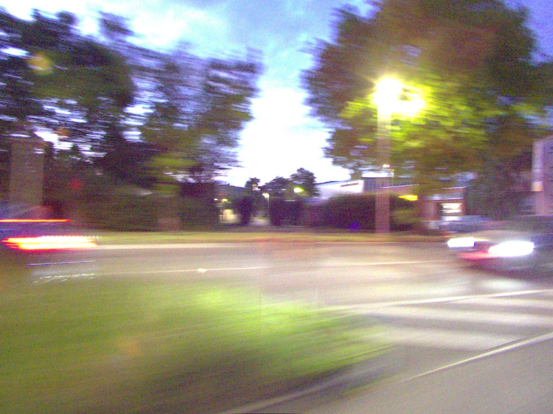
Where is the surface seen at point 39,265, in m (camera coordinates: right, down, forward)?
(-3.05, 0.72, 4.30)

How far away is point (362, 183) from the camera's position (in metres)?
64.2

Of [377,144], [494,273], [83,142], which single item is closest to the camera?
[494,273]

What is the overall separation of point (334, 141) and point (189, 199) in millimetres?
8034

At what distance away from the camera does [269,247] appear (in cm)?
1112

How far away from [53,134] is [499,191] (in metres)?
40.5

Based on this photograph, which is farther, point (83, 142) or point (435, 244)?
point (83, 142)

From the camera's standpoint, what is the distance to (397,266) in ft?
27.8

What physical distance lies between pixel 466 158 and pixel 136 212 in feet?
49.8

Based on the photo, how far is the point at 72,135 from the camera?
74.6 feet

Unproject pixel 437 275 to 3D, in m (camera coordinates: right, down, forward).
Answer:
(3.52, 1.43, 7.52)

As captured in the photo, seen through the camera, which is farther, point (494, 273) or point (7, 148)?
point (7, 148)

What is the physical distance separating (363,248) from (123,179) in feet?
40.3

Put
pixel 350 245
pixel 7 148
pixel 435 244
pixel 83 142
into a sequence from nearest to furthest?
pixel 350 245 → pixel 435 244 → pixel 7 148 → pixel 83 142

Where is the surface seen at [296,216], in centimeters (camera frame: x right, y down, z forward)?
(138, 65, 2379)

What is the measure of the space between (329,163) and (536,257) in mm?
12620

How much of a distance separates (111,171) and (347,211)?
46.0ft

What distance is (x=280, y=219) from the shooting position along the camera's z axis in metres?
21.7

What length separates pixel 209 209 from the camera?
17.7 meters

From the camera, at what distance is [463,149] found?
15.0m

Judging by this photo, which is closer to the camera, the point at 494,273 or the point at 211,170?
the point at 494,273

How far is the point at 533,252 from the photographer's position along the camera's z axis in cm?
791

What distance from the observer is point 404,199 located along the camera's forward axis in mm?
22364
